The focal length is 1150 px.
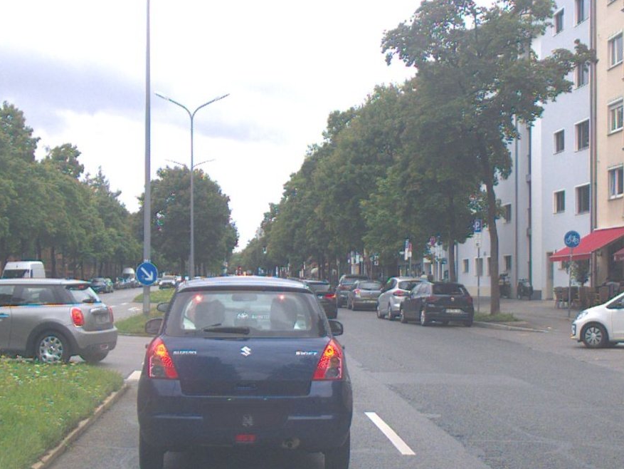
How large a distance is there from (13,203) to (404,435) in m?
66.9

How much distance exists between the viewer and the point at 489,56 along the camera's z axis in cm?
3987

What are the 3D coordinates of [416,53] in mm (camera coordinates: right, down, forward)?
(3416, -5642, 37995)

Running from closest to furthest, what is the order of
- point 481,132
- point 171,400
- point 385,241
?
point 171,400 < point 481,132 < point 385,241

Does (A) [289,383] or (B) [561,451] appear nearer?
(A) [289,383]

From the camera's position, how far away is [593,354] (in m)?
24.6

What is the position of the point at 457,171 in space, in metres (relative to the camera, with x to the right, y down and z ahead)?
(5.26, -2.15, 41.70)

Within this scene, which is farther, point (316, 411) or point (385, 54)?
point (385, 54)

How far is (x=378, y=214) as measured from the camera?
5783 centimetres

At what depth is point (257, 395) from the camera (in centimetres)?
858

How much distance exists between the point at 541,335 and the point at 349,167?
3268cm

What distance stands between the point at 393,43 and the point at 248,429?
104 ft

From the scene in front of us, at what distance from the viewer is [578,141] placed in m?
56.2

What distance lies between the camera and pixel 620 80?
50.1 metres

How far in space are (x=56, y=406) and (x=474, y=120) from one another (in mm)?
28457

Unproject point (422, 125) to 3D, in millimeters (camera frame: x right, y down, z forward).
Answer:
(3643, -3410, 37988)

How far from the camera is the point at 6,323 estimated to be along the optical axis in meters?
18.7

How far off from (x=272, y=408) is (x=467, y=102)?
3038 centimetres

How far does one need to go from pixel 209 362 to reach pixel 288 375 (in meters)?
0.60

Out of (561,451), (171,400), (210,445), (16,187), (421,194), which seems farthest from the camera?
(16,187)

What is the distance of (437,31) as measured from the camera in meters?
38.3

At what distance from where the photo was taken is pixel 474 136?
1607 inches

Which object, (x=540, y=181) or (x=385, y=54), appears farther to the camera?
(x=540, y=181)
